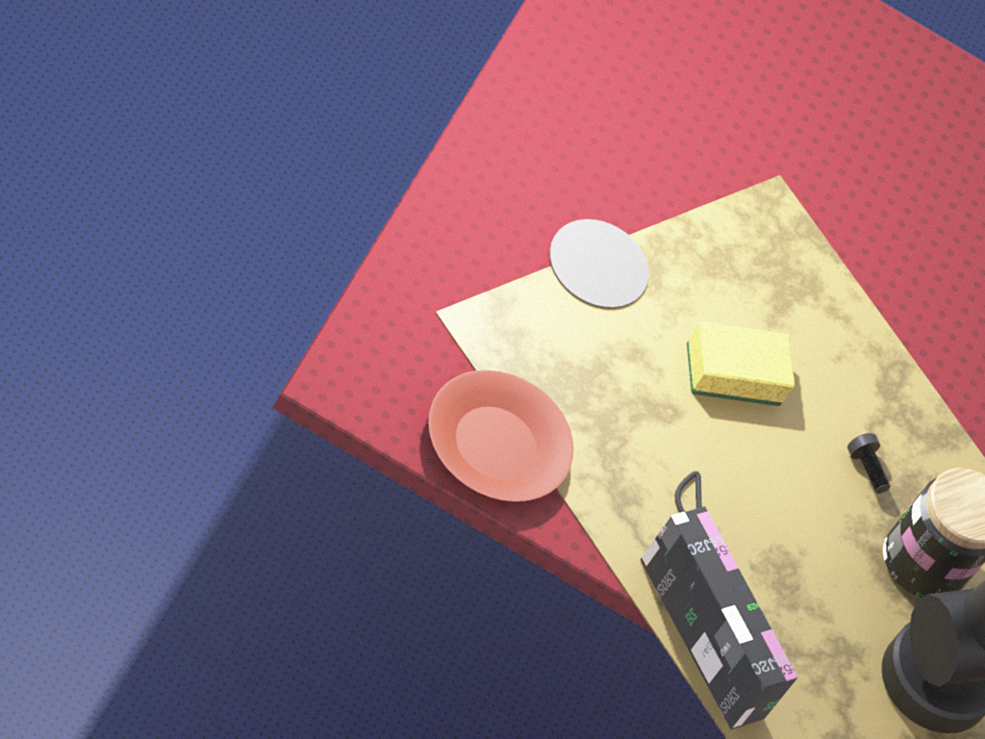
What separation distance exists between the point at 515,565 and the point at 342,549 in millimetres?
197

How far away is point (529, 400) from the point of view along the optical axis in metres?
3.841

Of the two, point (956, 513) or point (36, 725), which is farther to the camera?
point (36, 725)

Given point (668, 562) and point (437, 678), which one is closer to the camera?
point (668, 562)

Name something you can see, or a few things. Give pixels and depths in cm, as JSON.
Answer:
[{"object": "bolt", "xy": [870, 460], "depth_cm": 392.8}, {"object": "sponge", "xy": [740, 364], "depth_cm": 391.6}]

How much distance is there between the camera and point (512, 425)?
12.565 feet

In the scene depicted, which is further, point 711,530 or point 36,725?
point 36,725

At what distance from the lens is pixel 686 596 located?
3745 millimetres

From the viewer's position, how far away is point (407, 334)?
385.5 centimetres

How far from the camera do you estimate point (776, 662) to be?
368.7 centimetres

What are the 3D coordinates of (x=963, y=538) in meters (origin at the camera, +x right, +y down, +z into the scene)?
(0.433, 0.155, 3.798)

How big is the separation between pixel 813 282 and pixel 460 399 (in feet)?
1.417

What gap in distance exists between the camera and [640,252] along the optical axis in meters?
3.994

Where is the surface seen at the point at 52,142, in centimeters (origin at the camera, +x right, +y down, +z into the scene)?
(-49.1, -25.3, 460.7)

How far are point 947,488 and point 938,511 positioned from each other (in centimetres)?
3.0

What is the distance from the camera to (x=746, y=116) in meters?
4.144

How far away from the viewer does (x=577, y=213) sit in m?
4.003

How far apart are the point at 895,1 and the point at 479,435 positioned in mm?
1536
